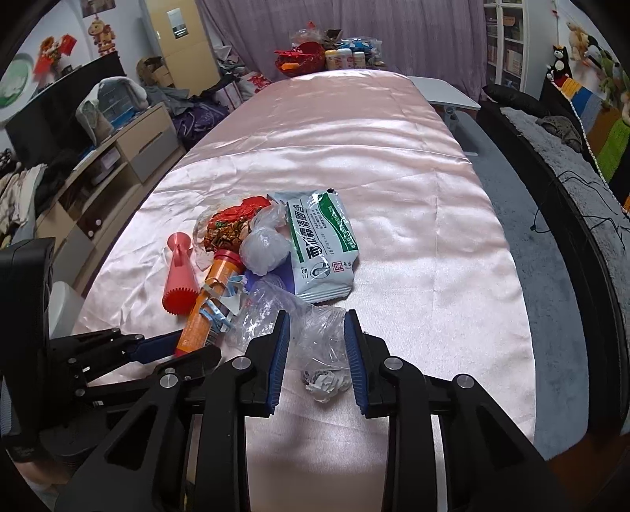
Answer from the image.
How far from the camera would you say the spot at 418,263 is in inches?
7.5
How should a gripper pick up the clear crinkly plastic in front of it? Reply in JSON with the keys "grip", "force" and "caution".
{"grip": "pinch a bunched-up fold between both fingertips", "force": "light but firm enough that it doesn't slip", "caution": "lift slowly so nearby items aren't dragged along"}
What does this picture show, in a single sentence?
It shows a black gripper poised over a small heap of packaging and other odds and ends on a satiny pink cloth in a lived-in room.
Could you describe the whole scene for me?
A black two-fingered gripper reaches over a long surface covered in shiny pale pink cloth, where a small pile of wrappers, clear plastic, an orange tube and a red cone-shaped object lies. At the far end is a red basket full of items, in front of purple-grey curtains. The room around it has a cluttered wooden cabinet on the left and a dark-framed seat or bed with soft toys nearby on the right.
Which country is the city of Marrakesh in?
Morocco
